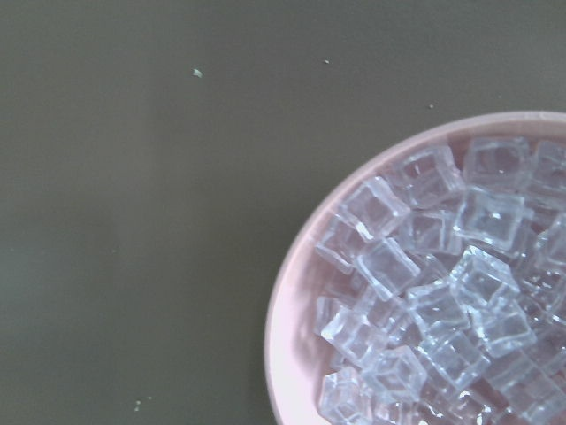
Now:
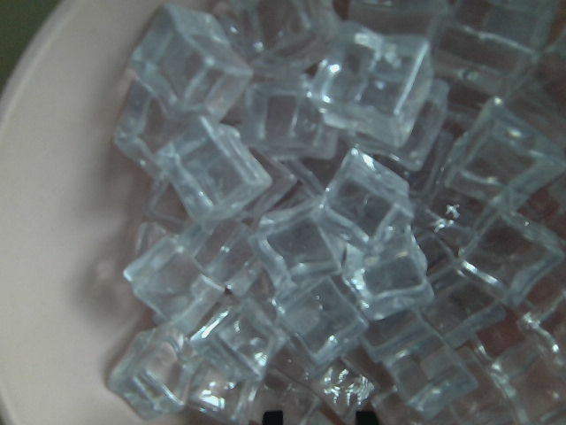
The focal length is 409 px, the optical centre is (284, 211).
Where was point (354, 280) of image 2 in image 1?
[478, 331]
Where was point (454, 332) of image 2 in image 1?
[549, 364]
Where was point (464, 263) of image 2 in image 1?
[553, 316]
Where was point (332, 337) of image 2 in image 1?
[463, 372]
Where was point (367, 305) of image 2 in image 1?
[489, 348]
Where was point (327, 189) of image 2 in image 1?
[453, 272]
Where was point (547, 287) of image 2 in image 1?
out of view
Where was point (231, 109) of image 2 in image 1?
[394, 230]
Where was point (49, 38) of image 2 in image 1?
[318, 214]
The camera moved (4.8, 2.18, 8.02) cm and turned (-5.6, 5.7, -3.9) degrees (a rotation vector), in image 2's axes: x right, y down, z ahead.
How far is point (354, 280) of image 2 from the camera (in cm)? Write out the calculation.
In image 1: (478, 331)
Lens distortion: small
Without the rotation = (478, 331) rotated by (5.6, -5.7, 3.9) degrees = (420, 296)
Parallax in x = 420 - 354 = 66 px
Pixels from centre = 420 - 284 = 136 px
Depth = (focal length × move right - pixels from centre × move ahead) / parallax = (409 × 4.8 - 136 × 8.02) / 66 = (1963.2 - 1090.72) / 66 = 872.48 / 66 = 13.2 cm
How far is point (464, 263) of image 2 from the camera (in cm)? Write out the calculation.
In image 1: (553, 316)
Lens distortion: small
Without the rotation = (553, 316) rotated by (5.6, -5.7, 3.9) degrees = (488, 285)
Parallax in x = 488 - 464 = 24 px
Pixels from centre = 488 - 284 = 204 px
Depth = (focal length × move right - pixels from centre × move ahead) / parallax = (409 × 4.8 - 204 × 8.02) / 24 = (1963.2 - 1636.08) / 24 = 327.12 / 24 = 13.6 cm
